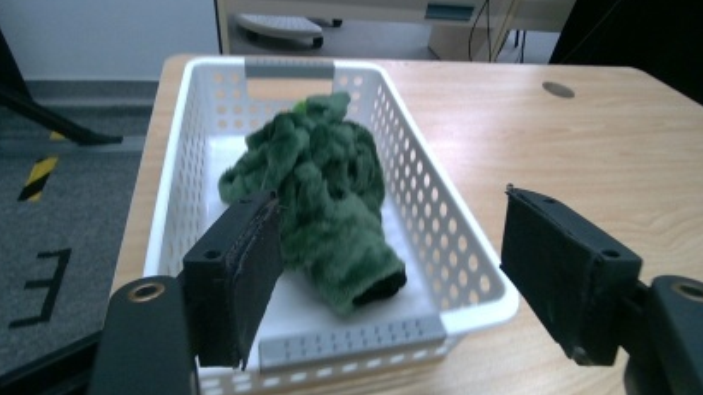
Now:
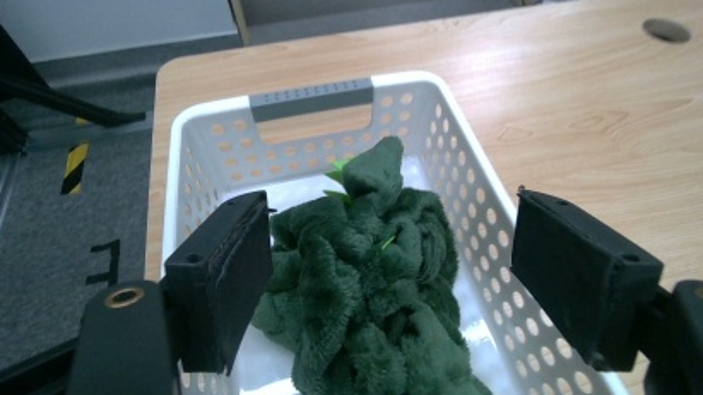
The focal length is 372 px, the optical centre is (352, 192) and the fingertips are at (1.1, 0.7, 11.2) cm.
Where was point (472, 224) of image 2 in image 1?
[402, 173]
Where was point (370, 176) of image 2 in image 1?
[324, 102]
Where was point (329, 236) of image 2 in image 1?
[294, 130]
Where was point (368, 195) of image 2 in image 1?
[322, 111]
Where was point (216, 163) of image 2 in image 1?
[210, 107]
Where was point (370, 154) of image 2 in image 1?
[326, 96]
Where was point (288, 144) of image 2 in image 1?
[266, 102]
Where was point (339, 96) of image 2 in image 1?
[309, 70]
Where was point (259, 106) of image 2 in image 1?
[251, 66]
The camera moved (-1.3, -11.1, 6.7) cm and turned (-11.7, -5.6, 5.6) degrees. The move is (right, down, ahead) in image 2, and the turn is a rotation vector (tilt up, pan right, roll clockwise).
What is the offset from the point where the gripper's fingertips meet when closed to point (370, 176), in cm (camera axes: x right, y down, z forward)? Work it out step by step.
In image 1: (324, 102)
Lens distortion: small
With the camera's turn undone = (324, 102) rotated by (11.7, 5.6, -5.6) degrees = (347, 18)
Disparity in y = 18 - 176 = -158 px
Pixels from centre = 18 - 192 = -174 px
Depth = (focal length × move down - pixels from centre × move ahead) / disparity = (372 × (-11.1) - (-174) × 6.7) / (-158) = (-4129.2 - (-1165.8)) / (-158) = -2963.4 / (-158) = 18.8 cm
Right of the camera = (x - centre x) × depth / focal length = (370 - 352) × 18.8 / 372 = 0.9 cm
Down from the camera = (y - centre y) × depth / focal length = (176 - 192) × 18.8 / 372 = -0.8 cm
Offset = (right, down, depth) - fingertips = (0.9, -0.8, 18.8) - (1.1, 0.7, 11.2) = (-0.2, -1.5, 7.6) cm
Between the fingers? no
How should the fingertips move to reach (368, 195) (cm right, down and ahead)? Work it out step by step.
In image 1: (322, 111)
Lens distortion: small
With the camera's turn undone = (322, 111) rotated by (11.7, 5.6, -5.6) degrees = (346, 29)
Disparity in y = 29 - 195 = -166 px
Pixels from centre = 29 - 192 = -163 px
Depth = (focal length × move down - pixels from centre × move ahead) / disparity = (372 × (-11.1) - (-163) × 6.7) / (-166) = (-4129.2 - (-1092.1)) / (-166) = -3037.1 / (-166) = 18.3 cm
Right of the camera = (x - centre x) × depth / focal length = (368 - 352) × 18.3 / 372 = 0.8 cm
Down from the camera = (y - centre y) × depth / focal length = (195 - 192) × 18.3 / 372 = 0.1 cm
Offset = (right, down, depth) - fingertips = (0.8, 0.1, 18.3) - (1.1, 0.7, 11.2) = (-0.3, -0.6, 7.1) cm
Between the fingers? no
